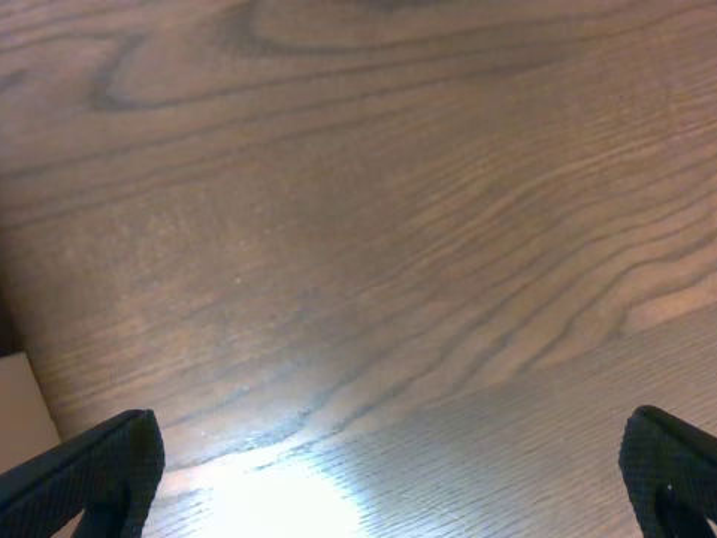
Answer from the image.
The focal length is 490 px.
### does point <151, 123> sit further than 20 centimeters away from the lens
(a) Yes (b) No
a

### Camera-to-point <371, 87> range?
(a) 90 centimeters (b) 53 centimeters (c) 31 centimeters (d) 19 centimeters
c

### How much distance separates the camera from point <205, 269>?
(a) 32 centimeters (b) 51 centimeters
a

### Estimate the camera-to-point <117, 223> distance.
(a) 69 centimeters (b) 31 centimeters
b

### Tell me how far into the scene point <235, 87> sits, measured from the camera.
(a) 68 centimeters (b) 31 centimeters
b

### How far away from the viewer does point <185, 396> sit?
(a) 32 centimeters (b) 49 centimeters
a

